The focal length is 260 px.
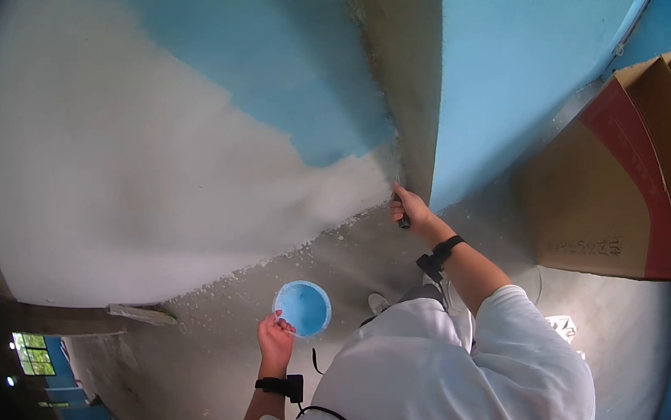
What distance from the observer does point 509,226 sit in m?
1.174

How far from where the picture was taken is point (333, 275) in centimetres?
154.1

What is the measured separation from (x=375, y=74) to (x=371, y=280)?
3.975ft

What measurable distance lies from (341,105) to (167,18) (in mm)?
393

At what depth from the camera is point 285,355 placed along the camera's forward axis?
1.777 feet

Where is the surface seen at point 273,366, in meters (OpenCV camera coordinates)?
(-0.143, 0.354, 0.499)

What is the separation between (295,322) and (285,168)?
0.480 meters

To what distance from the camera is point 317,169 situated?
785mm

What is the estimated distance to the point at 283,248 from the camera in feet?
5.319

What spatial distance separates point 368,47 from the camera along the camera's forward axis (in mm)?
394

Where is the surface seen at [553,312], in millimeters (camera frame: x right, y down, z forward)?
(1253, 658, 1042)

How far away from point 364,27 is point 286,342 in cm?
69.3

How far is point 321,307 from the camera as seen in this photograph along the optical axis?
71.9cm

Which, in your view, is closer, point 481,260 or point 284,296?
point 481,260

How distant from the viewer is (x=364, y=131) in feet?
2.185

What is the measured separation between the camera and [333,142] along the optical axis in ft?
2.151

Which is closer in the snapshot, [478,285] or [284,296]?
[478,285]

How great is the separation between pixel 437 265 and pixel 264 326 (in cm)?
42.4

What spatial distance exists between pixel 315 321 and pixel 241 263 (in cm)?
106.0

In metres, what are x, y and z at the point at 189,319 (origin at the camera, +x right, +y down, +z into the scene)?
(-1.257, 0.969, 1.849)
